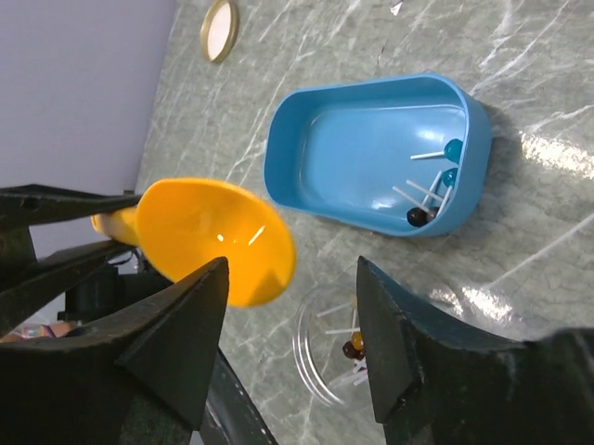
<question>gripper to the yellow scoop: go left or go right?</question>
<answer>left</answer>
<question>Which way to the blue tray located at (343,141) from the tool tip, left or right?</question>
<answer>right</answer>
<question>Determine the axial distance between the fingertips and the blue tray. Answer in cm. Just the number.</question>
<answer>17.7</answer>
